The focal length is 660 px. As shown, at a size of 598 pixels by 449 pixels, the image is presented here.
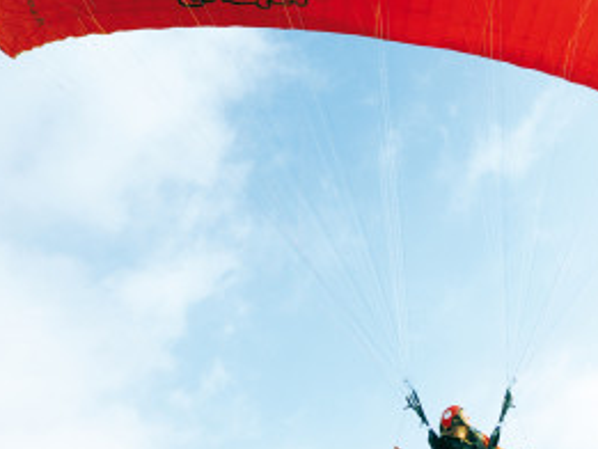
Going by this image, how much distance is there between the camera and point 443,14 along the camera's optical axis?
325 inches

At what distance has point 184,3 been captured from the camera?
858 centimetres

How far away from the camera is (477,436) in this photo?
21.7ft

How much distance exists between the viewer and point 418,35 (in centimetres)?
854

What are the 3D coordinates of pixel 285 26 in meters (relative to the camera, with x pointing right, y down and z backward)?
(-0.06, -2.47, -8.89)

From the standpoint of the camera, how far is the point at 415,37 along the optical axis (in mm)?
8588

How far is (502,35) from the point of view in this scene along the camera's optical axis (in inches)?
327

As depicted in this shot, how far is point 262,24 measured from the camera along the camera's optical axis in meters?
8.84

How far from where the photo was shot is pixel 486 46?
8530 millimetres

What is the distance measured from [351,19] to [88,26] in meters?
3.17

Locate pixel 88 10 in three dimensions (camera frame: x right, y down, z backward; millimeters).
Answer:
(-2292, -2467, -8871)

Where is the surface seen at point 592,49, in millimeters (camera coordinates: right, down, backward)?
(3800, -2293, -8141)

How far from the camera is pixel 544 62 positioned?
8.57 m
